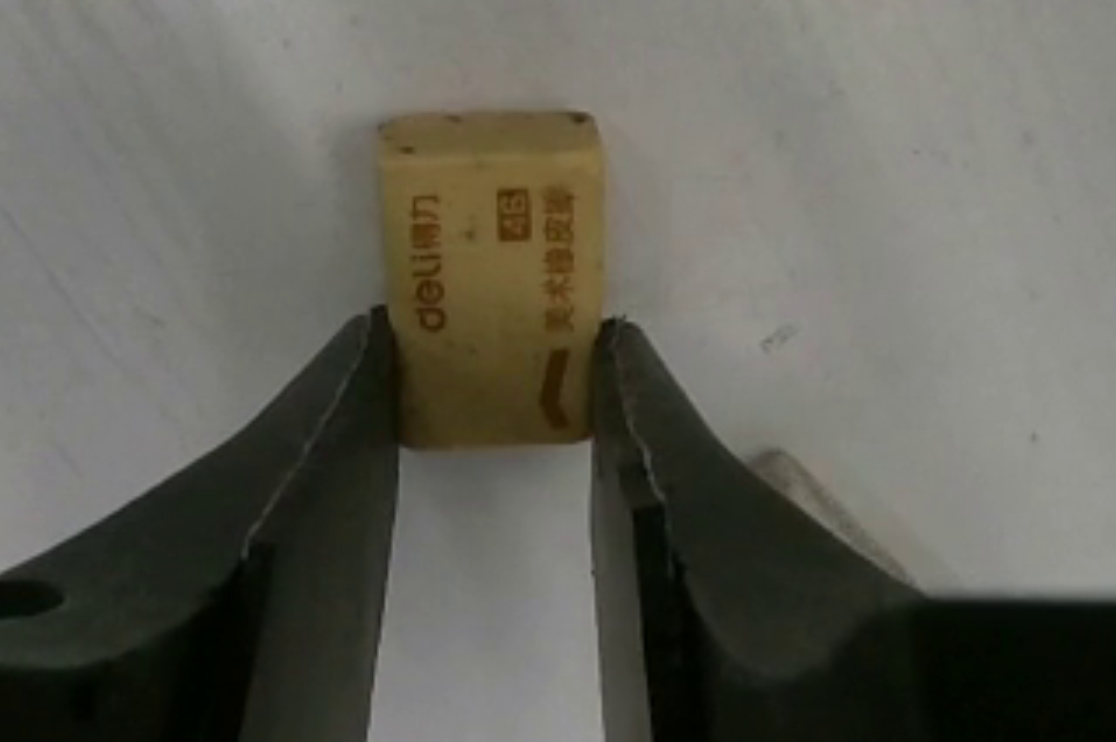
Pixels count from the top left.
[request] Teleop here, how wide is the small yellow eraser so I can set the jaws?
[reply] approximately 22 mm
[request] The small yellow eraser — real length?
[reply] approximately 36 mm
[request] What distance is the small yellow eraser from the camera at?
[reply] approximately 139 mm
